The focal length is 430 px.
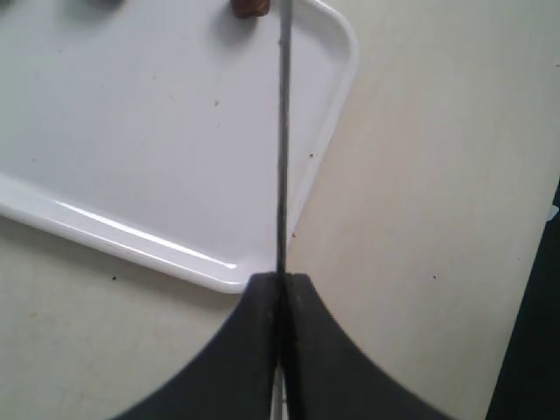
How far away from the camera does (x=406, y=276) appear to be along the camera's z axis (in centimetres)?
30.9

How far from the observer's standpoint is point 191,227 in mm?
256

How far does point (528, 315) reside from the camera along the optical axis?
35.1cm

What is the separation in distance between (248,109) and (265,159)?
33mm

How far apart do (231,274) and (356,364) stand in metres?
0.191

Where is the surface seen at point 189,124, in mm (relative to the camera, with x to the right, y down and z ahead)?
(-53, -40, 258)

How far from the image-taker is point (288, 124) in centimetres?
27.8

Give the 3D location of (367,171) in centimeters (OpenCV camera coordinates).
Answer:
(6.2, -1.3, 30.0)

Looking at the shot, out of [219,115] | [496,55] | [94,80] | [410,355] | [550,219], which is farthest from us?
[550,219]

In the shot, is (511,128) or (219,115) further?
(511,128)

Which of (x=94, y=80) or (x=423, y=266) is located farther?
(x=423, y=266)

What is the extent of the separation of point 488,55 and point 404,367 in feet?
0.795

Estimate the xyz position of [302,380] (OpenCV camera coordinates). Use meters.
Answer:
(0.004, 0.030, 0.070)

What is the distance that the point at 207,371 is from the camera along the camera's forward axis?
7.1 cm

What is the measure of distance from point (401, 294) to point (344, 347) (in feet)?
0.800

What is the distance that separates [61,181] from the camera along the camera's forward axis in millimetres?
234

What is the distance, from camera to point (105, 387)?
0.241 m

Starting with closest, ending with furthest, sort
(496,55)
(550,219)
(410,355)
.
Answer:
(410,355) < (496,55) < (550,219)

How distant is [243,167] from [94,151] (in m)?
0.085

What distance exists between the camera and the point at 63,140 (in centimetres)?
23.5

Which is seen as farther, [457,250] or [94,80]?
[457,250]

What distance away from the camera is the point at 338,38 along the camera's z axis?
0.291m
